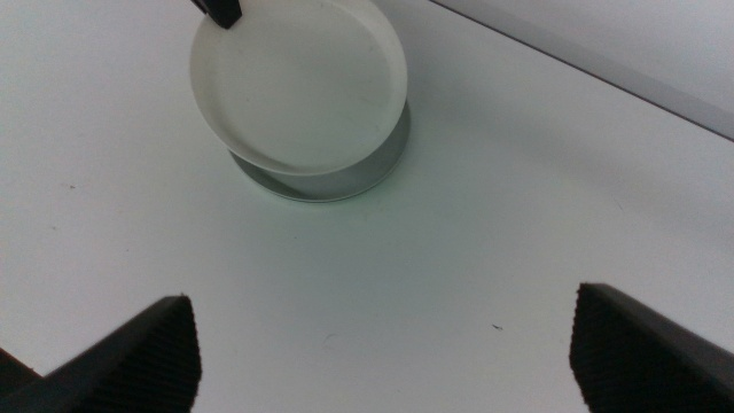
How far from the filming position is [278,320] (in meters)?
0.447

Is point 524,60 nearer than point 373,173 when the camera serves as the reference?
No

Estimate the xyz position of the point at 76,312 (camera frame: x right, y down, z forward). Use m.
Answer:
(-0.245, 0.090, 0.440)

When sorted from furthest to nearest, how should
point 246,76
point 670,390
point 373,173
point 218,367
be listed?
point 373,173, point 246,76, point 218,367, point 670,390

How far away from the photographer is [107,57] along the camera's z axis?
1.762ft

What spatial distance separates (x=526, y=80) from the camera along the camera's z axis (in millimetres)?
559

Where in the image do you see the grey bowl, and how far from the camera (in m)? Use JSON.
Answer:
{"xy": [344, 185], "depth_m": 0.497}

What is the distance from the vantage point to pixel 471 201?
50.2 centimetres

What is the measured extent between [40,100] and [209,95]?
0.665 feet

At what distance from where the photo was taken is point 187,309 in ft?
0.377

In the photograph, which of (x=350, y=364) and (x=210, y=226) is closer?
(x=350, y=364)

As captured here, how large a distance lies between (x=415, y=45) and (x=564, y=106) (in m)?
0.172

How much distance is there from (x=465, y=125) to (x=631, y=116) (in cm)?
17.9

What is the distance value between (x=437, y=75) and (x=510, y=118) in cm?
9.0

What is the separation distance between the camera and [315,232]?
1.576 ft

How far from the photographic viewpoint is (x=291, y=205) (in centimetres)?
48.8

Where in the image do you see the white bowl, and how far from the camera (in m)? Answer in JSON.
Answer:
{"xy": [297, 86], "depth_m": 0.459}

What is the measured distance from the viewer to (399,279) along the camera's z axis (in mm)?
468

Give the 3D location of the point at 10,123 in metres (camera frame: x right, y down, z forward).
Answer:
(-0.344, -0.079, 0.503)
